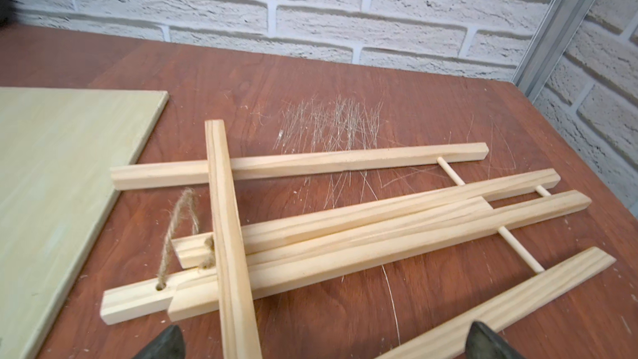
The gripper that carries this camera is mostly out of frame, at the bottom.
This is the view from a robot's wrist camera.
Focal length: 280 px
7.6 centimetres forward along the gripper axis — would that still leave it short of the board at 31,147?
yes
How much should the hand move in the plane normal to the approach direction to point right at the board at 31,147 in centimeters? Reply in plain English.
25.6 centimetres to the left and 0.2 centimetres up in the tool frame.
